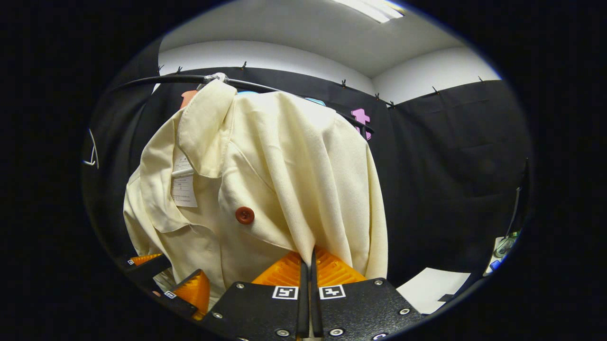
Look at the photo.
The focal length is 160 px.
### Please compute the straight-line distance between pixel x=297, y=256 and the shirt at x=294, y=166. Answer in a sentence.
The distance from pixel x=297, y=256 to the shirt at x=294, y=166 is 8.9 cm.

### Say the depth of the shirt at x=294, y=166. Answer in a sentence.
The shirt at x=294, y=166 sits 12.7 cm from the camera.

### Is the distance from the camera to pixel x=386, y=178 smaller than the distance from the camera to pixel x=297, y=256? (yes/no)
no

